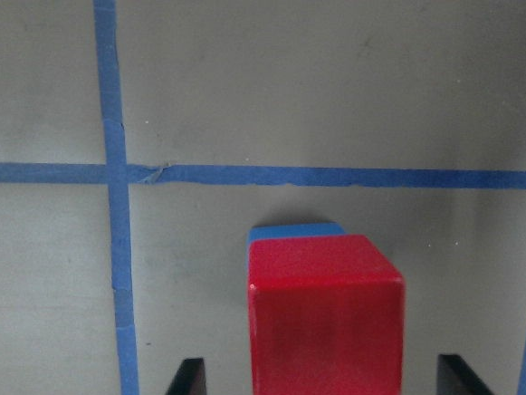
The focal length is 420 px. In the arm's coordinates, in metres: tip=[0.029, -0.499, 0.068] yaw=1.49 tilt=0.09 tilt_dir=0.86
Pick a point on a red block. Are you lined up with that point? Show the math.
Red block: pixel (323, 326)
Spot straight below the gripper: (318, 369)
Gap right in the picture ≈ -0.001 m
Gap up in the picture ≈ 0.026 m
Picture right, in the arm's axes = (cos(yaw), sin(yaw)) = (cos(1.49), sin(1.49)) = (0.081, 0.997)
Picture up, in the arm's axes = (-sin(yaw), cos(yaw)) = (-0.997, 0.081)
Move = gap right × picture right + gap up × picture up = -0.001 × (0.081, 0.997) + 0.026 × (-0.997, 0.081) = (-0.026, 0.001) m
Target = tip + move = (0.029, -0.499) + (-0.026, 0.001) = (0.003, -0.498) m
Distance to move = √((-0.026)² + 0.001²) = 0.026 m
Lined up (within 0.02 m)? 0.026 ≥ 0.02, so no
